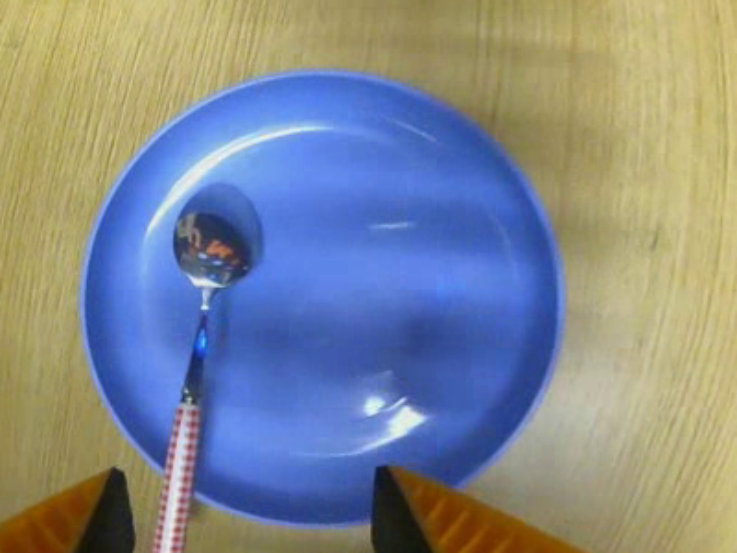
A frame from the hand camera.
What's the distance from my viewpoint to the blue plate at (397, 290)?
From the viewpoint of this photo, the blue plate at (397, 290) is 10.2 inches away.

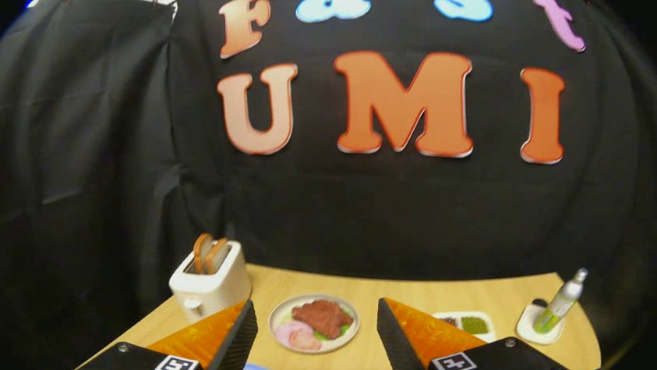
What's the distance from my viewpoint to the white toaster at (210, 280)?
From the viewpoint of this photo, the white toaster at (210, 280) is 16.5 inches away.

